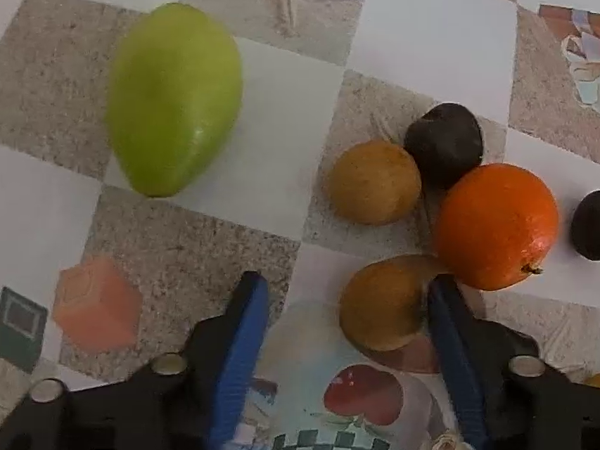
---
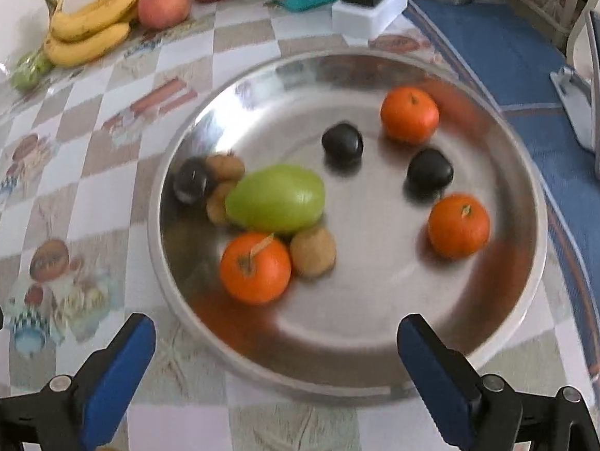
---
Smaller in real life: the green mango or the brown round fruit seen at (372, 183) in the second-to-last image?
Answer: The brown round fruit.
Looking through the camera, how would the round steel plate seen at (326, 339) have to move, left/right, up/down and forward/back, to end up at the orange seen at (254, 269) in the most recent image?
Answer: 1.4 inches left, then 1.5 inches up, then 0.3 inches back.
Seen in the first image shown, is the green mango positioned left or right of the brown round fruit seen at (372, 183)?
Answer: Left.
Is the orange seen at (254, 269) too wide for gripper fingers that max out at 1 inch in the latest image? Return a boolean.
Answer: True
